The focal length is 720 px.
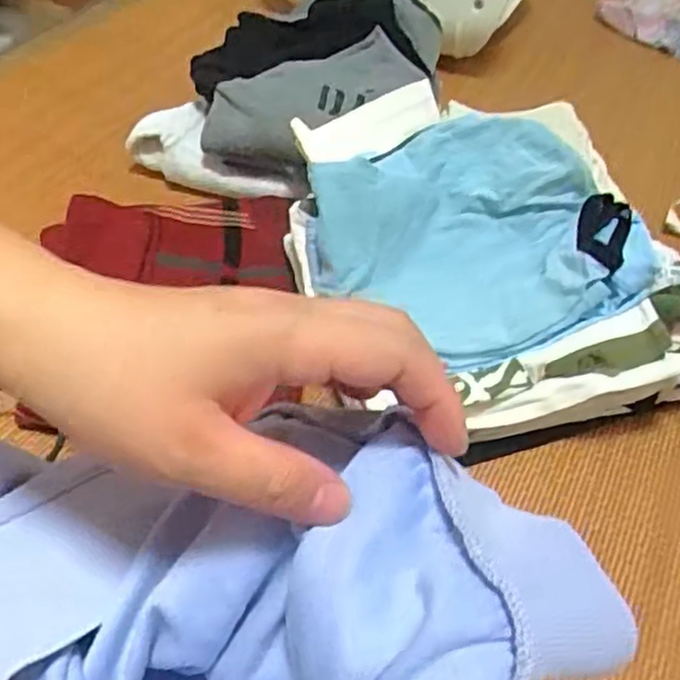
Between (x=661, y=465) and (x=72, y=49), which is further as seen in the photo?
(x=72, y=49)

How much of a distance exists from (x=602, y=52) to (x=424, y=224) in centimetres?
66.5

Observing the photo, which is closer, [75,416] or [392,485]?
[75,416]

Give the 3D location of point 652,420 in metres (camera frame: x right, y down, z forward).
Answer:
(0.269, 0.070, 0.623)

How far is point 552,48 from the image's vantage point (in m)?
1.091

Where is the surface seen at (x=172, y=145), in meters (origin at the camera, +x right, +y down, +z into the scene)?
(-0.173, -0.201, 0.749)

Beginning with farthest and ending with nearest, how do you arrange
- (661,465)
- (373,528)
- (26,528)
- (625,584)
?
(661,465) → (625,584) → (26,528) → (373,528)

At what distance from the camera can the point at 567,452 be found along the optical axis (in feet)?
1.961

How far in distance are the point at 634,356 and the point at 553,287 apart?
0.081 metres

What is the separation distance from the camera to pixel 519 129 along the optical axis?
62.7cm

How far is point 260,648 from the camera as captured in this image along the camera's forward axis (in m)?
0.234

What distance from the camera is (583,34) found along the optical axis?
1124mm

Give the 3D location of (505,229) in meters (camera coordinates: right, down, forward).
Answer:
(0.145, -0.097, 0.633)

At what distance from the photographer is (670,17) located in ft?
3.571

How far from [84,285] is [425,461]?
0.401ft

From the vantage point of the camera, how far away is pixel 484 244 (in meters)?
0.638

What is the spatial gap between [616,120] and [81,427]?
1.061m

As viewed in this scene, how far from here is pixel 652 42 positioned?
1.088 metres

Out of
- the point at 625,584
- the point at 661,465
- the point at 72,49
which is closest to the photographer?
the point at 625,584

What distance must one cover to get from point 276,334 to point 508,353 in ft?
1.283

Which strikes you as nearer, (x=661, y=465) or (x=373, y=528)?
(x=373, y=528)

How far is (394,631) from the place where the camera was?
0.200 meters

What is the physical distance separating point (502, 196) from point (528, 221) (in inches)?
1.23
